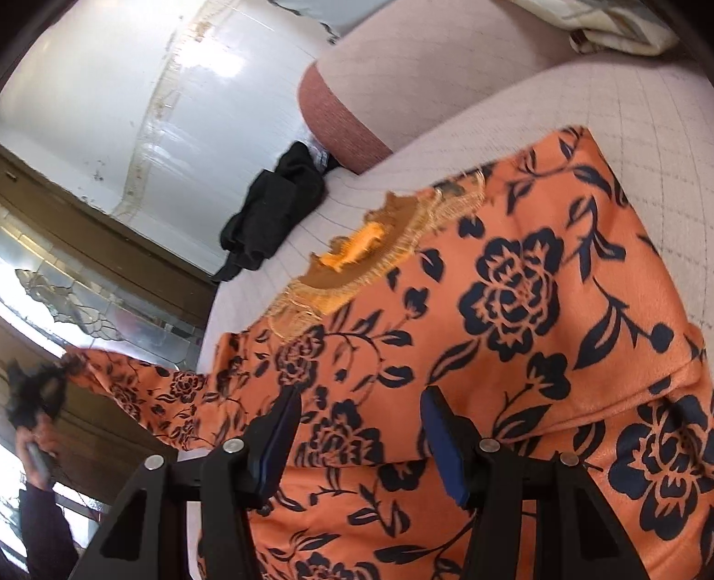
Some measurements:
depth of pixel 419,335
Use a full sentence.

From the viewpoint of this photo, pixel 419,335 is 18.1 cm away.

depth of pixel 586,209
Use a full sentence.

From the viewpoint of this photo, pixel 586,209 is 11.0 cm away.

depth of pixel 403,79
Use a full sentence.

From the viewpoint of this photo, pixel 403,79 is 31.1 cm away.

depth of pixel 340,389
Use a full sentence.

From the viewpoint of this photo, pixel 340,389 is 20.6 cm away.

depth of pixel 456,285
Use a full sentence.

From the viewpoint of this photo, pixel 456,285 is 17.9 cm away.

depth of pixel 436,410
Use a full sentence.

From the viewpoint of this photo, pixel 436,410 is 8.6 cm away.

